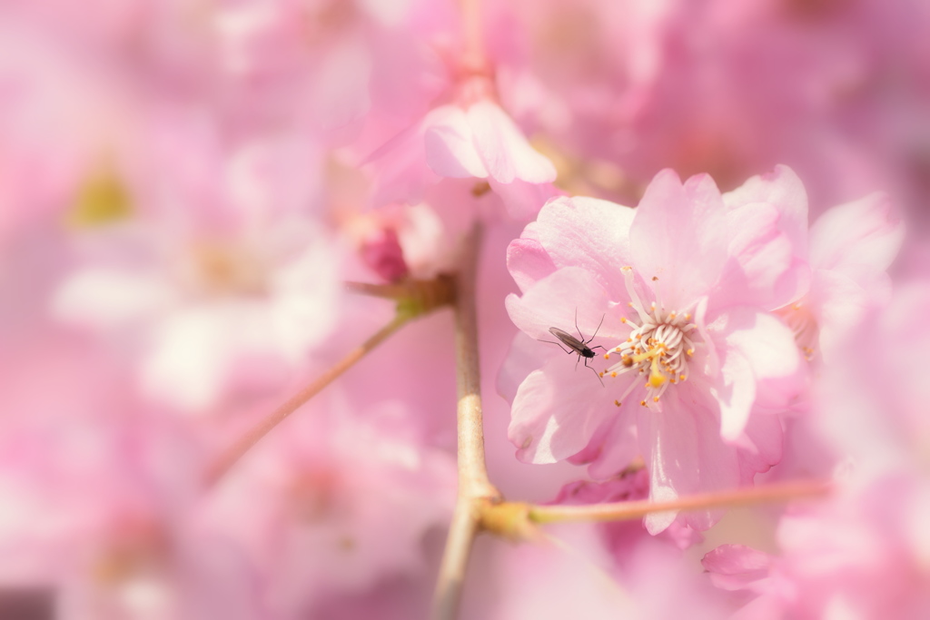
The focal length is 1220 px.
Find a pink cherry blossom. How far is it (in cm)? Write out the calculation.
Location: (649, 341)
Opposite edges: (598, 201), (713, 519)
Size in pixels = √((713 - 598)² + (519 - 201)²) = 338 px
True size ≈ 3.0 cm
Distance = focal length · true size / size in pixels = 1220 · 3.0 / 338 = 10.8 cm
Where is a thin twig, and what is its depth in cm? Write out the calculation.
Location: (677, 503)
Opposite edges: (529, 516), (827, 489)
Size in pixels = √((827 - 529)² + (516 - 489)²) = 299 px
True size ≈ 2.3 cm
Distance = focal length · true size / size in pixels = 1220 · 2.3 / 299 = 9.4 cm
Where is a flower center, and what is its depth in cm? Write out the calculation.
Location: (654, 347)
Opposite edges: (631, 269), (652, 400)
Size in pixels = √((652 - 631)² + (400 - 269)²) = 133 px
True size ≈ 1.2 cm
Distance = focal length · true size / size in pixels = 1220 · 1.2 / 133 = 11.0 cm
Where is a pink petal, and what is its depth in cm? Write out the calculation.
Location: (686, 455)
Opposite edges: (680, 386), (693, 527)
Size in pixels = √((693 - 680)² + (527 - 386)²) = 142 px
True size ≈ 1.2 cm
Distance = focal length · true size / size in pixels = 1220 · 1.2 / 142 = 10.3 cm
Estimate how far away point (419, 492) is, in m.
0.136
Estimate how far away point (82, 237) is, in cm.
14.2
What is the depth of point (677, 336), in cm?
11.1
